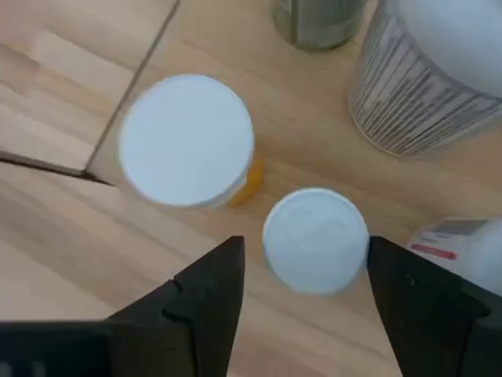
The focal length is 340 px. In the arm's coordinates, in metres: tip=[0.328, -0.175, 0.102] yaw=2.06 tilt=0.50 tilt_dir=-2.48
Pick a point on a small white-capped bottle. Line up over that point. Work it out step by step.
Small white-capped bottle: pixel (314, 240)
Where the gripper would land: (311, 248)
Gap right in the image ≈ 0.001 m
Gap up in the image ≈ 0.003 m
Image right, in the arm's axes = (cos(yaw), sin(yaw)) = (cos(2.06), sin(2.06)) = (-0.470, 0.883)
Image up, in the arm's axes = (-sin(yaw), cos(yaw)) = (-0.883, -0.470)
Move = gap right × image right + gap up × image up = 0.001 × (-0.470, 0.883) + 0.003 × (-0.883, -0.470) = (-0.003, -0.001) m
New position = tip + move = (0.328, -0.175) + (-0.003, -0.001) = (0.325, -0.176) m
Distance to move = √((-0.003)² + (-0.001)²) = 0.003 m
Lined up before the move (within 0.02 m)? 0.003 < 0.02, so yes
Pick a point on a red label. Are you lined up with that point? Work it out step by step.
Red label: pixel (435, 251)
Where the gripper would land: (311, 248)
Gap right in the image ≈ 0.048 m
Gap up in the image ≈ -0.002 m
Image right, in the arm's axes = (cos(yaw), sin(yaw)) = (cos(2.06), sin(2.06)) = (-0.470, 0.883)
Image up, in the arm's axes = (-sin(yaw), cos(yaw)) = (-0.883, -0.470)
Move = gap right × image right + gap up × image up = 0.048 × (-0.470, 0.883) + (-0.002) × (-0.883, -0.470) = (-0.021, 0.043) m
New position = tip + move = (0.328, -0.175) + (-0.021, 0.043) = (0.307, -0.132) m
Distance to move = √((-0.021)² + 0.043²) = 0.048 m
Lined up (within 0.02 m)? 0.048 ≥ 0.02, so no
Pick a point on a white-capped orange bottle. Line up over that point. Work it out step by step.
White-capped orange bottle: pixel (186, 140)
Where the gripper would land: (311, 248)
Gap right in the image ≈ -0.040 m
Gap up in the image ≈ 0.034 m
Image right, in the arm's axes = (cos(yaw), sin(yaw)) = (cos(2.06), sin(2.06)) = (-0.470, 0.883)
Image up, in the arm's axes = (-sin(yaw), cos(yaw)) = (-0.883, -0.470)
Move = gap right × image right + gap up × image up = -0.040 × (-0.470, 0.883) + 0.034 × (-0.883, -0.470) = (-0.011, -0.051) m
New position = tip + move = (0.328, -0.175) + (-0.011, -0.051) = (0.317, -0.226) m
Distance to move = √((-0.011)² + (-0.051)²) = 0.052 m
Lined up before the move (within 0.02 m)? 0.052 ≥ 0.02, so no
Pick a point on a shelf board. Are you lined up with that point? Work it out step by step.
Shelf board: pixel (291, 115)
Where the gripper would land: (311, 248)
Gap right in the image ≈ -0.010 m
Gap up in the image ≈ 0.068 m
Image right, in the arm's axes = (cos(yaw), sin(yaw)) = (cos(2.06), sin(2.06)) = (-0.470, 0.883)
Image up, in the arm's axes = (-sin(yaw), cos(yaw)) = (-0.883, -0.470)
Move = gap right × image right + gap up × image up = -0.010 × (-0.470, 0.883) + 0.068 × (-0.883, -0.470) = (-0.055, -0.041) m
New position = tip + move = (0.328, -0.175) + (-0.055, -0.041) = (0.273, -0.216) m
Distance to move = √((-0.055)² + (-0.041)²) = 0.069 m
Lined up (within 0.02 m)? 0.069 ≥ 0.02, so no
